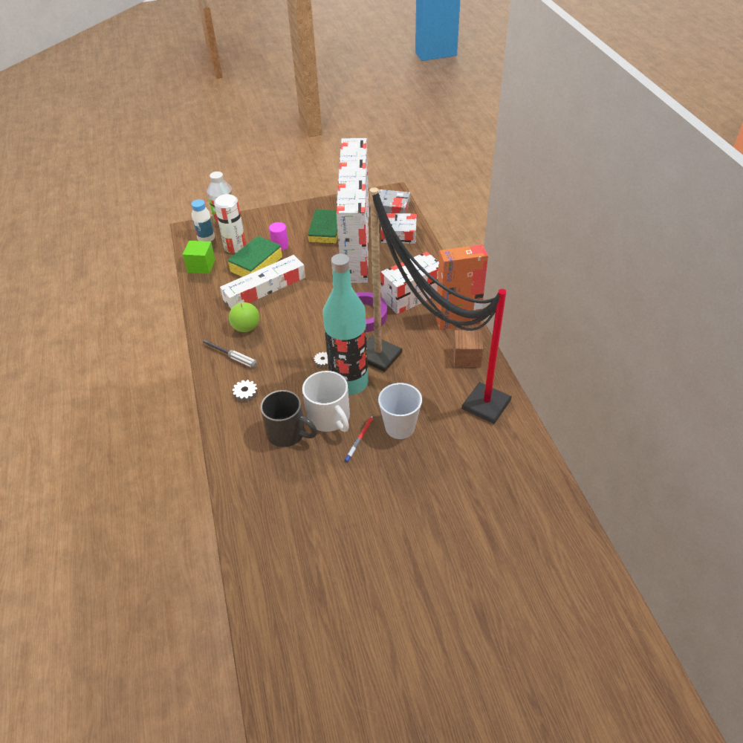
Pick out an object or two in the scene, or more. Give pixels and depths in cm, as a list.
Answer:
- box (403, 226): 168.7 cm
- can (229, 223): 162.8 cm

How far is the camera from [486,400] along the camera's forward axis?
133.4 centimetres

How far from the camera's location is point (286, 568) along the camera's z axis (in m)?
1.133

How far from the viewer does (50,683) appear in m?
1.871

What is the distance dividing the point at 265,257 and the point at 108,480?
110.4 cm

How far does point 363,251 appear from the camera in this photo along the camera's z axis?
1.543 metres

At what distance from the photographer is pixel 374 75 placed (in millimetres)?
4257

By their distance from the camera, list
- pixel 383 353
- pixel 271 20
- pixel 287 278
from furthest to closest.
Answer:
pixel 271 20
pixel 287 278
pixel 383 353

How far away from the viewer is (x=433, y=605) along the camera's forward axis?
1084 mm

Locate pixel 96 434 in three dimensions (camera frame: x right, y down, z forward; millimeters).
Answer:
(-944, 215, 2439)

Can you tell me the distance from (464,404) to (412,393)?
4.46 inches

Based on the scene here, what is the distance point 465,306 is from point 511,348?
26.79 inches

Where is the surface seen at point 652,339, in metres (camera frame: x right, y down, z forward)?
(0.542, -0.061, 1.370)

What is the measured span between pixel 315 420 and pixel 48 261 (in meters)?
2.299

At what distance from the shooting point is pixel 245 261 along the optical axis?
5.304 ft

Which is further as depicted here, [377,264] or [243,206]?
[243,206]

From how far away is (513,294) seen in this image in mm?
2001

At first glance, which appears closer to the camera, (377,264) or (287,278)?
(377,264)
